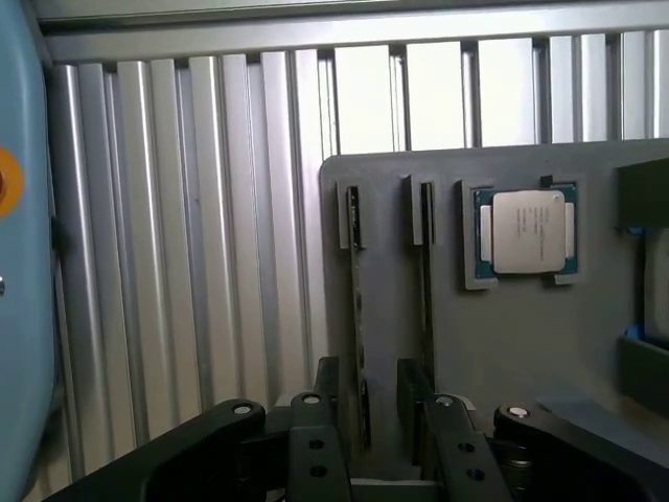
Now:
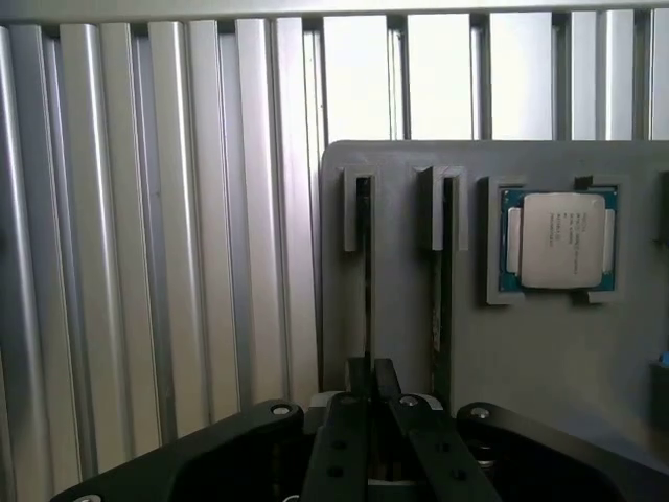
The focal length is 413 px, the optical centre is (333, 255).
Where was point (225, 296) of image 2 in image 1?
[254, 284]
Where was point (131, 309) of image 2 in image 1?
[176, 296]
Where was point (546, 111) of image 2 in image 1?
[521, 124]
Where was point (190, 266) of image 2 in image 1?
[225, 259]
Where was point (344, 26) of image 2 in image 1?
[352, 55]
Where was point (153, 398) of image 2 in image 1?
[195, 371]
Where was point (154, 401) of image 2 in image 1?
[196, 373]
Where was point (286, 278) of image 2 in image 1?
[306, 269]
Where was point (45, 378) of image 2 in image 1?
[106, 354]
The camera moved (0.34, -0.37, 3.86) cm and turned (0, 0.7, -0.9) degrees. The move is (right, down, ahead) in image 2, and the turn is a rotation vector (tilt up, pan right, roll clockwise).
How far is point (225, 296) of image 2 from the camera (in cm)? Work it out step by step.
Match in image 1: (254, 284)
Lens distortion: small
With the camera's turn undone = (254, 284) rotated by (0, -0.7, 0.9) degrees = (248, 283)
Disparity in x = 248 - 225 = 23 px
Pixels from centre = 248 - 333 = -85 px
Depth = (focal length × move right - pixels from centre × move ahead) / disparity = (413 × 0.34 - (-85) × 3.86) / 23 = (140.42 - (-328.1)) / 23 = 468.52 / 23 = 20.4 cm
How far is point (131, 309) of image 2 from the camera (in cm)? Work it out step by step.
Match in image 1: (176, 296)
Lens distortion: small
With the camera's turn undone = (176, 296) rotated by (0, -0.7, 0.9) degrees = (170, 294)
Disparity in x = 170 - 131 = 39 px
Pixels from centre = 170 - 333 = -163 px
Depth = (focal length × move right - pixels from centre × move ahead) / disparity = (413 × 0.34 - (-163) × 3.86) / 39 = (140.42 - (-629.18)) / 39 = 769.6 / 39 = 19.7 cm
